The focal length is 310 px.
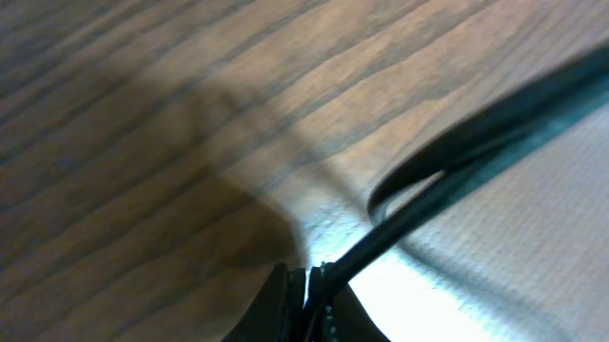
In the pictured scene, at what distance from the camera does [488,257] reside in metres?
0.128

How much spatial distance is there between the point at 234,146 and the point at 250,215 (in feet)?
0.076

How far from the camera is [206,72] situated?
0.098m

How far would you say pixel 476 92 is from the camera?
0.408 feet

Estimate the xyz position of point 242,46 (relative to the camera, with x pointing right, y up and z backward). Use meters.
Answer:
(-0.021, 0.041, -0.101)

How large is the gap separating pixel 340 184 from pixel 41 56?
0.098 meters

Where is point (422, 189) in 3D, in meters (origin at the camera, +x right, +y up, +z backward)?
(0.045, -0.007, -0.120)

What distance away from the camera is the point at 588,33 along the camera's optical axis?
13.9cm

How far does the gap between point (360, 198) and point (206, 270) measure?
0.190ft

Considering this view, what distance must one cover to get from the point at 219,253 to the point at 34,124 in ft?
0.212

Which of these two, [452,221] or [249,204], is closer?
[249,204]

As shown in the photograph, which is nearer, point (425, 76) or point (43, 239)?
point (43, 239)

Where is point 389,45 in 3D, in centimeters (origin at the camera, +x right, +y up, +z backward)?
(3.1, 4.7, -11.4)

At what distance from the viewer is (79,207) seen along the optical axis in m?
0.090

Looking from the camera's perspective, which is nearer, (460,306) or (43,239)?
(43,239)

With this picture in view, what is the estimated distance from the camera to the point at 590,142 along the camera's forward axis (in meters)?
0.141

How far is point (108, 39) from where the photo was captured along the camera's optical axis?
91 millimetres

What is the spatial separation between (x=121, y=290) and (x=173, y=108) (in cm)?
5.8

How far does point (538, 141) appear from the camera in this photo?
0.134 meters

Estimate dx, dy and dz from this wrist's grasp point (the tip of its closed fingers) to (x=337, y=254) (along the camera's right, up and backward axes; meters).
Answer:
(0.012, 0.004, -0.016)

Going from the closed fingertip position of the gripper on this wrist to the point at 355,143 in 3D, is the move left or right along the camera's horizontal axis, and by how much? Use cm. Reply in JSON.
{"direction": "right", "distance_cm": 1.8}

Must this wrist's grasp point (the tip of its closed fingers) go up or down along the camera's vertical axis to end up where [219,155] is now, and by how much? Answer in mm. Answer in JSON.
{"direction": "up", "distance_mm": 39}

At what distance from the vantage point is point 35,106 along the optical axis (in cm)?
8.7

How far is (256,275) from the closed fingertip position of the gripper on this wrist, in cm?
1.8
